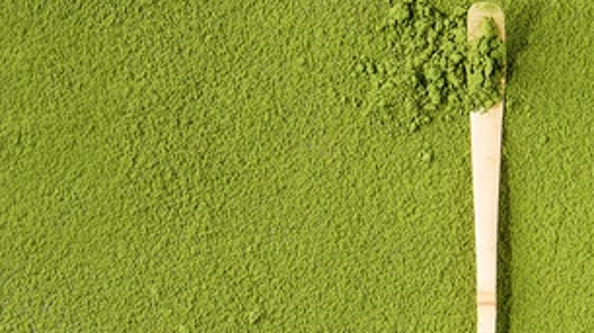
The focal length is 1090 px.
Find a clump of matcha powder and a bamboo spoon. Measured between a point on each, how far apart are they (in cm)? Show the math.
Clump of matcha powder: at (429, 65), depth ≈ 32.3 cm
Bamboo spoon: at (485, 312), depth ≈ 32.4 cm
Gap across the image ≈ 7.6 cm
Depth gap = 32.4 - 32.3 = 0.1 cm
Straight-line distance = √(gap across the image² + depth gap²) = √(7.6² + 0.1²) = 7.6 cm
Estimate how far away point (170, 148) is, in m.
0.33
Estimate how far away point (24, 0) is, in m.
0.33
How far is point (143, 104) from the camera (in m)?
0.33
